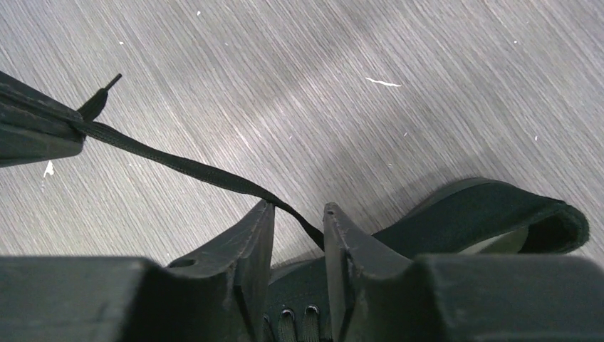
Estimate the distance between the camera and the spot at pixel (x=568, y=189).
20.9 centimeters.
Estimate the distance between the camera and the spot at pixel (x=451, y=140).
22.1 centimeters.
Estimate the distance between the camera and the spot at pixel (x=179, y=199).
25.1 centimeters.
